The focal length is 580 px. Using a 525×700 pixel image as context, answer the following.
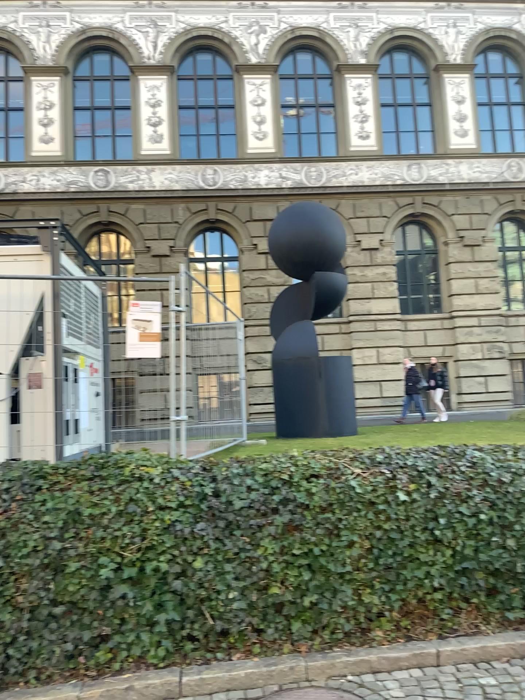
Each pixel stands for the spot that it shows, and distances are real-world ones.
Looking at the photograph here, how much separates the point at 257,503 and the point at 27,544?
1479 millimetres

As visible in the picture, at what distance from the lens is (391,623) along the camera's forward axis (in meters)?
3.85

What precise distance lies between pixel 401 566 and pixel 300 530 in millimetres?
720

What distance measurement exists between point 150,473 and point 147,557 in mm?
547

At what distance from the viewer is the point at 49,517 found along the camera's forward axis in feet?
12.4

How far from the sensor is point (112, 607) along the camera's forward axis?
145 inches

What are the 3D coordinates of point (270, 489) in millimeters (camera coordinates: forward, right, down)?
(3941, 63, 997)

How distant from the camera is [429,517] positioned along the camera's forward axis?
12.9 feet

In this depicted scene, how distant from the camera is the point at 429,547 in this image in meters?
3.90

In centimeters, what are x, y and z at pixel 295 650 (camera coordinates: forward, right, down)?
(368, 21, 195)

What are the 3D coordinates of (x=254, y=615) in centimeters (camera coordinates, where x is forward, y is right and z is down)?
(377, -5, 177)

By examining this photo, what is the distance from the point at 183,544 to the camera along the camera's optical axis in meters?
3.77

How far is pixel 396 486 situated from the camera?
156 inches

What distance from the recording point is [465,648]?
363cm

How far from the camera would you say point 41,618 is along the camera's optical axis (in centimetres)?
364
